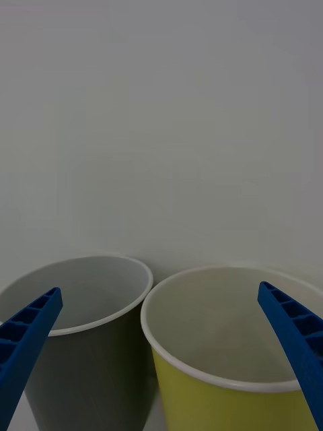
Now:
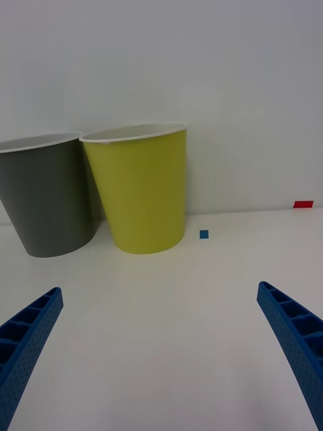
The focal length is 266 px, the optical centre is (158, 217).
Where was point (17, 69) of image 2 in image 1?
[83, 178]
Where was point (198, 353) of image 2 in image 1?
out of view
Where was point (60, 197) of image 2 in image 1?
[103, 395]
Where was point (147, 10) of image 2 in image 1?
[284, 115]
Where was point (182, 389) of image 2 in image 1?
out of view
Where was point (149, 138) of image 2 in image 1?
[287, 393]
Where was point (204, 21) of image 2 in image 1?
out of view
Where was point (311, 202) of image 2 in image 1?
out of view
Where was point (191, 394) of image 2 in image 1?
out of view
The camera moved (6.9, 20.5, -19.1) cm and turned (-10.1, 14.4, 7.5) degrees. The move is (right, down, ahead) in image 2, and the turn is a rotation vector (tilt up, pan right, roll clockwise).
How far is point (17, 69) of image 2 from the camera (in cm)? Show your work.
Same point in image 1: (83, 178)
Lens distortion: too large to triangulate
Estimated depth ~ 55.2 cm
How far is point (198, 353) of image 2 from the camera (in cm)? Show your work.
Same point in image 1: out of view, so can't triangulate
Estimated depth ~ 31.7 cm
